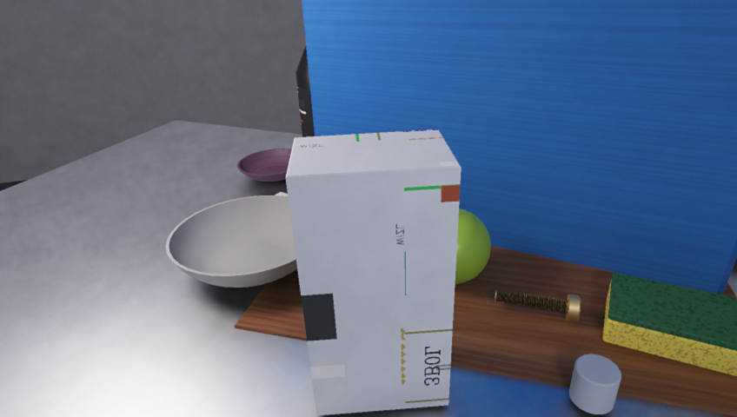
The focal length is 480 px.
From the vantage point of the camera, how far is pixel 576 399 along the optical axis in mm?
351

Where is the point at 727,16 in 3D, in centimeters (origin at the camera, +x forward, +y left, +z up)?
(36.8, -27.3, 14.5)

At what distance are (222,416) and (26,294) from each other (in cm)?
29.6

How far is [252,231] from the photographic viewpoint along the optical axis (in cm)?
58.0

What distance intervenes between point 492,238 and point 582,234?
0.310 feet

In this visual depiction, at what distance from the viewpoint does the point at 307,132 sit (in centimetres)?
76.3

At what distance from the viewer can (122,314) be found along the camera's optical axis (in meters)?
0.472

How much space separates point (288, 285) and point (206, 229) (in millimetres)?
133

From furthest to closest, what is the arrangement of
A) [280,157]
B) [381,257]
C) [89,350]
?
[280,157] → [89,350] → [381,257]

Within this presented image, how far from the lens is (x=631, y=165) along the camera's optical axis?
17.50 inches

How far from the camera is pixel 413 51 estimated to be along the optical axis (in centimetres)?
49.4

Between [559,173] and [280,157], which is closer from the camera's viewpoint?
[559,173]

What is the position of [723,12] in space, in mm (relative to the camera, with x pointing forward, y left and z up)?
(368, -269, 149)

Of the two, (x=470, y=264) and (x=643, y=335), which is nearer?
(x=643, y=335)

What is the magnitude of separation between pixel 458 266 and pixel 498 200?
110 mm

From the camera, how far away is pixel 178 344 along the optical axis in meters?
0.432

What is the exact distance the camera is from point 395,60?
0.507m

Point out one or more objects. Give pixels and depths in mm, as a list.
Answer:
- box (376,266): 297 mm
- cylinder (594,384): 334 mm
- bowl (266,165): 784 mm
- bolt (545,303): 436 mm
